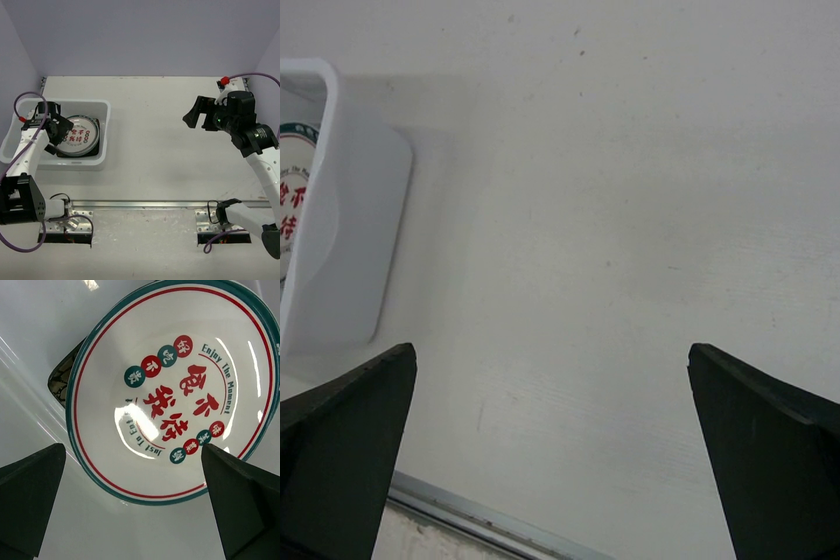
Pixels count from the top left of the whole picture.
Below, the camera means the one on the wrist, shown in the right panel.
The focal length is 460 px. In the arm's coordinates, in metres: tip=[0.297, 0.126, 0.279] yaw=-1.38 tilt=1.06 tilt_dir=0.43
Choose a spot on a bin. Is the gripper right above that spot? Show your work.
Bin: at (350, 211)
Going straight down, the gripper lands at: (680, 358)
Error right in the image ≈ -0.301 m
Error up in the image ≈ 0.151 m
Image right, in the arm's axes = (cos(yaw), sin(yaw)) = (cos(-1.38), sin(-1.38)) = (0.190, -0.982)
Image up, in the arm's axes = (-sin(yaw), cos(yaw)) = (0.982, 0.190)
Move = error right × image right + error up × image up = -0.301 × (0.190, -0.982) + 0.151 × (0.982, 0.190) = (0.091, 0.324) m
New position = tip + move = (0.297, 0.126) + (0.091, 0.324) = (0.388, 0.450) m
Distance to move = √(0.091² + 0.324²) = 0.337 m
Lined up (within 0.02 m)? 0.337 ≥ 0.02, so no
